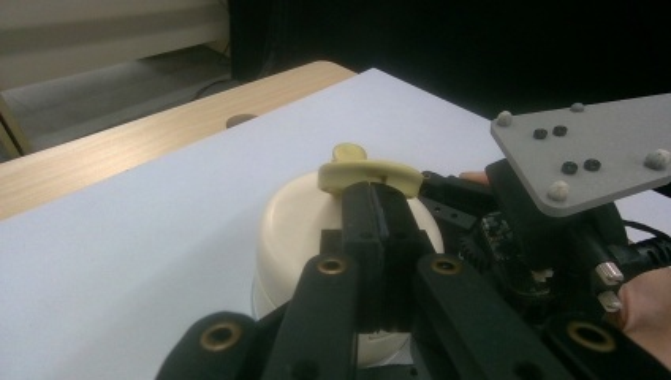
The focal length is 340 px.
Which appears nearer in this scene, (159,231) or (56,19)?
(159,231)

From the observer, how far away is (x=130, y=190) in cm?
29.1

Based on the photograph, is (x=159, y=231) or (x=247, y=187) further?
(x=247, y=187)

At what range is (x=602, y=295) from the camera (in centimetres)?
11.0

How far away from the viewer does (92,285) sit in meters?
0.226

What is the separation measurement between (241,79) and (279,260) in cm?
161.4

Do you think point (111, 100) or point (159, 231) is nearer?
point (159, 231)

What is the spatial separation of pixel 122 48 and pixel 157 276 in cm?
141.8

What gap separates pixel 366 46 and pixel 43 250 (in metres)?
0.758

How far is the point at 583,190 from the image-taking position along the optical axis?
0.104 metres

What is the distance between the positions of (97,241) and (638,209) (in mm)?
526

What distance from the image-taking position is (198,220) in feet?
0.914

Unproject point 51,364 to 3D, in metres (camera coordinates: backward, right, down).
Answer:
(-0.190, -0.158, 0.097)

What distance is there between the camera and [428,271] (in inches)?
2.75

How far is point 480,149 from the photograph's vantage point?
425mm

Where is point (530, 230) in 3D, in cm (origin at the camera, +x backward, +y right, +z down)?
(-12.2, 6.9, 1.4)

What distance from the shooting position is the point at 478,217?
0.184 metres
